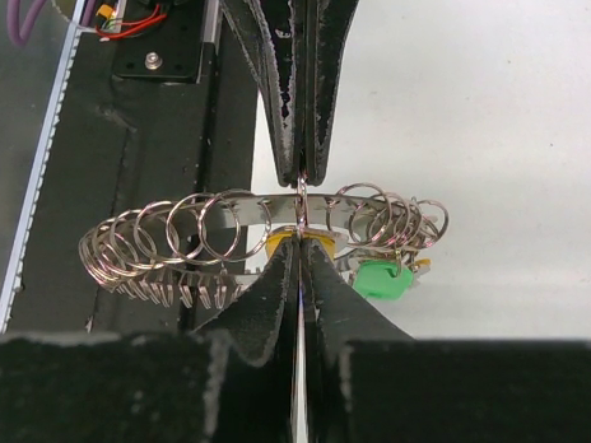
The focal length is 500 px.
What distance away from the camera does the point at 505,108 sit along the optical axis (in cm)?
40.6

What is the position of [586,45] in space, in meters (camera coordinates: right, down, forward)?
(0.259, -0.157, 0.425)

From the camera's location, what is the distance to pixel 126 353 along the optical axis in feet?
0.114

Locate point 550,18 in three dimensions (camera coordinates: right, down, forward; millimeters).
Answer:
(232, -184, 434)

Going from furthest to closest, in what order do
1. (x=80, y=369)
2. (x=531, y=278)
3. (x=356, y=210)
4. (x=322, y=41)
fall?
(x=531, y=278)
(x=356, y=210)
(x=322, y=41)
(x=80, y=369)

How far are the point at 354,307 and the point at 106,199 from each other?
331 millimetres

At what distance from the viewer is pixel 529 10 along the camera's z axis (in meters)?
0.437

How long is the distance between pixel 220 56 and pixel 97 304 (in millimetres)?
226

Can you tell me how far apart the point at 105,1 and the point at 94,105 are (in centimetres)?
10.6

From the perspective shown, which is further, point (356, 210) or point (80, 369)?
point (356, 210)

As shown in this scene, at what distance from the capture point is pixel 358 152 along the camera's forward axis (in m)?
0.395

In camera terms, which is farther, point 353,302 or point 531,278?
point 531,278

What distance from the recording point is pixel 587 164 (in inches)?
15.39

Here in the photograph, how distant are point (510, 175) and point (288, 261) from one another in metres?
0.322

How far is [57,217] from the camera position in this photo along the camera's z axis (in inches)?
14.94

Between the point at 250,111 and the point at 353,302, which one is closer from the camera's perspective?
the point at 353,302

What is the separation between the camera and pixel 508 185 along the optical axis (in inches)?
15.19

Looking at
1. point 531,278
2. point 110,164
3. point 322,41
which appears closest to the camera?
point 322,41

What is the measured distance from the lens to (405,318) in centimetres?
35.5

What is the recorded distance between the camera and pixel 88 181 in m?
0.388

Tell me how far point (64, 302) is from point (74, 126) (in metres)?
0.142

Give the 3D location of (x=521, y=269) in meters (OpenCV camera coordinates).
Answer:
(0.167, 0.035, 0.366)

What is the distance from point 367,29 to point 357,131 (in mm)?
103
